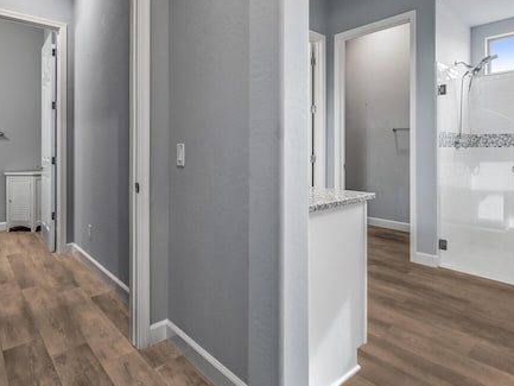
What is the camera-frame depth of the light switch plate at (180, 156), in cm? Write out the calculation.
Opposite edges: (180, 142), (180, 167)
True span parallel to the image plane ≈ 12.9 cm
Span in the image = 167 − 142 = 25 px
Focal length ≈ 330 px
Depth = focal length × true span / span in the image = 330 × 12.9 / 25 = 170.3 cm
